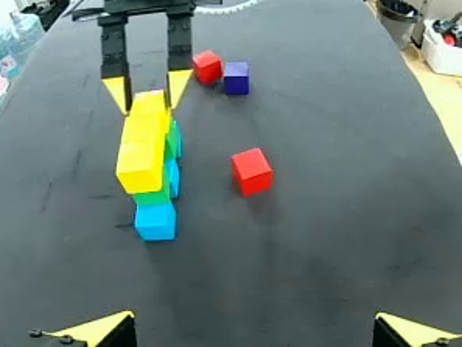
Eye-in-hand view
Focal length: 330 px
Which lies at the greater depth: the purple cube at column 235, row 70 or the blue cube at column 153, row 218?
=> the purple cube
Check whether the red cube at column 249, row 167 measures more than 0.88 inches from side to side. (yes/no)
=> yes
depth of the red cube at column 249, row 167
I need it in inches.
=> 12.1 inches
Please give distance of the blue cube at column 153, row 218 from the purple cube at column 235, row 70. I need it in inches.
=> 8.5 inches
